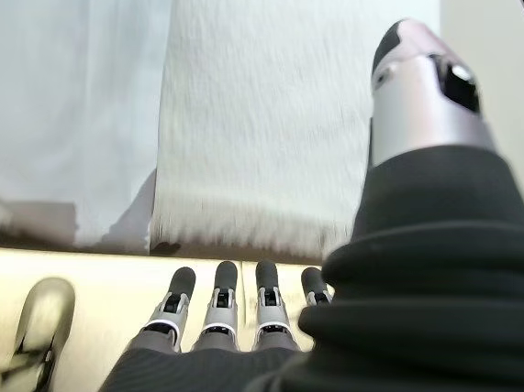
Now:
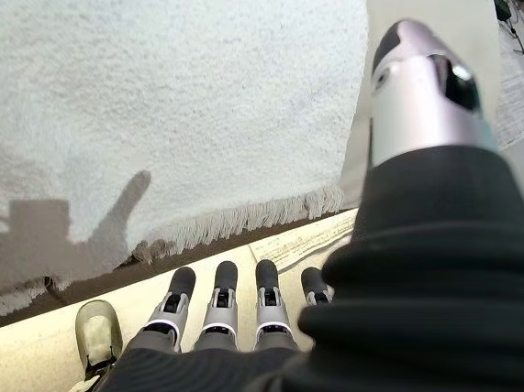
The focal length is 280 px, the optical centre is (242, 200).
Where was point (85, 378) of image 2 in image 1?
[12, 359]
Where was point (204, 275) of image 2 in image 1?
hidden
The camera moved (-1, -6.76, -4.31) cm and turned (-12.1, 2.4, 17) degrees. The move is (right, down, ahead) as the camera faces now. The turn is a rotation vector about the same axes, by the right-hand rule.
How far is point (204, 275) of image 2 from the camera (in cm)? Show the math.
Match in image 1: hidden, so can't triangulate
Estimated depth ≈ 62.9 cm
